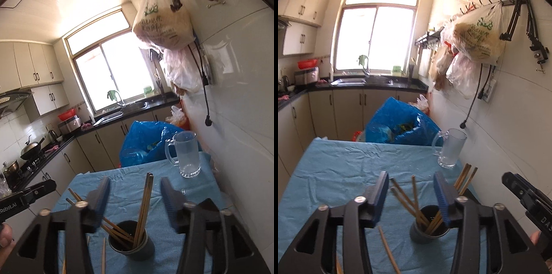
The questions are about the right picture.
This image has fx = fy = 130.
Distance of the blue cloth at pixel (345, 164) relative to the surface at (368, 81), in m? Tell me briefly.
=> Around 1.28 m.
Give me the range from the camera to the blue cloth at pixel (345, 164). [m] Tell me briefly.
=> Maybe 0.43 m.
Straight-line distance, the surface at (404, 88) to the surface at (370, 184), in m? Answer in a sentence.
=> I'd say 1.19 m.
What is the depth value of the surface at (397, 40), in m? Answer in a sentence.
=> That's 1.51 m.
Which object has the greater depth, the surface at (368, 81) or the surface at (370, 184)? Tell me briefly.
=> The surface at (368, 81), I'd say.
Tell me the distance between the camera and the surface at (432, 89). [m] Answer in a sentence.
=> It's 1.26 m away.
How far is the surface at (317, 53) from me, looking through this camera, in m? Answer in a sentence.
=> I'd estimate 1.22 m.
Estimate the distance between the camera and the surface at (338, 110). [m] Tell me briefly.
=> Estimated at 1.32 m.
